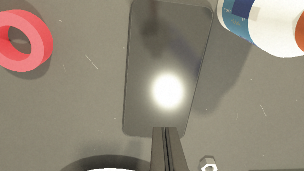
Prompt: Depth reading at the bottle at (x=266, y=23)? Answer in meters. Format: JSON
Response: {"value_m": 0.108}

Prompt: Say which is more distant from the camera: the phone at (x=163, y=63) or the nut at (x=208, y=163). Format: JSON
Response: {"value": "nut"}

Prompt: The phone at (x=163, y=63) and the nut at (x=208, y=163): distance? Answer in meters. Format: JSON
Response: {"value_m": 0.151}

